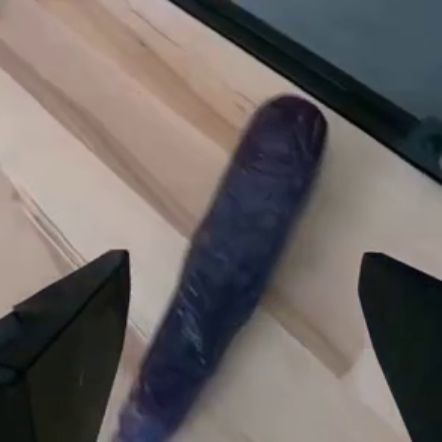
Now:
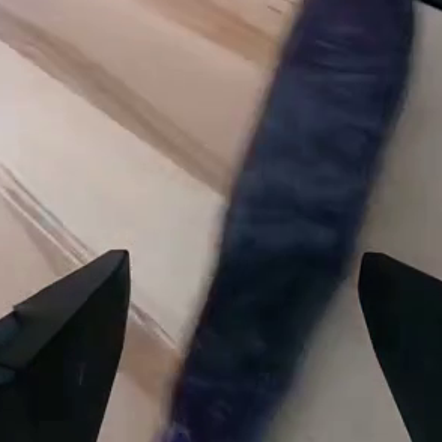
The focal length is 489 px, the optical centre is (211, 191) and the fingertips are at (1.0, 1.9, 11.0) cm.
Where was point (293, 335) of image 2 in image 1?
[219, 349]
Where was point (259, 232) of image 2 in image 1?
[207, 273]
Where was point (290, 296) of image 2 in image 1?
[220, 318]
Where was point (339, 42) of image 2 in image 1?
[270, 155]
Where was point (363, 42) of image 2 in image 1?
[286, 156]
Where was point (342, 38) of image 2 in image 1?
[272, 152]
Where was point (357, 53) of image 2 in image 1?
[281, 163]
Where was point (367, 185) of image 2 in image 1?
[274, 251]
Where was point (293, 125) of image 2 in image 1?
[235, 205]
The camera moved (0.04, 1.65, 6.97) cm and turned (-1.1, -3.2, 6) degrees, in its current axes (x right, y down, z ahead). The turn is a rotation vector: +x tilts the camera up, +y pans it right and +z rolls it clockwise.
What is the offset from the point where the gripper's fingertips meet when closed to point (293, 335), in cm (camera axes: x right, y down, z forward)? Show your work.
In image 1: (219, 349)
Lens distortion: small
With the camera's turn undone = (219, 349) rotated by (1.1, 3.2, -6) degrees = (262, 336)
Parallax in x = 262 - 293 = -31 px
Pixels from centre = 262 - 211 = 51 px
Depth = (focal length * move right - pixels from centre * move ahead) / parallax = (489 * 0.04 - 51 * 6.97) / (-31) = (19.56 - 355.47) / (-31) = -335.91 / (-31) = 10.8 cm
Right of the camera = (x - centre x) * depth / focal length = (293 - 211) * 10.8 / 489 = 1.8 cm
Down from the camera = (y - centre y) * depth / focal length = (335 - 191) * 10.8 / 489 = 3.2 cm
Offset = (right, down, depth) - fingertips = (1.8, 3.2, 10.8) - (1.0, 1.9, 11.0) = (0.8, 1.3, -0.2) cm
Is that point where the fingertips would close? maybe
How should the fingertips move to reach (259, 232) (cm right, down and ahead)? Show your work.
In image 1: (207, 273)
Lens distortion: small
With the camera's turn undone = (207, 273) rotated by (1.1, 3.2, -6) degrees = (242, 262)
Parallax in y = 262 - 232 = 30 px
Pixels from centre = 262 - 191 = 71 px
Depth = (focal length * move down - pixels from centre * move ahead) / parallax = (489 * 1.65 - 71 * 6.97) / 30 = (806.85 - 494.87) / 30 = 311.98 / 30 = 10.4 cm
Right of the camera = (x - centre x) * depth / focal length = (259 - 211) * 10.4 / 489 = 1.0 cm
Down from the camera = (y - centre y) * depth / focal length = (232 - 191) * 10.4 / 489 = 0.9 cm
Offset = (right, down, depth) - fingertips = (1.0, 0.9, 10.4) - (1.0, 1.9, 11.0) = (0.0, -1.0, -0.6) cm
Is that point where the fingertips would close? maybe
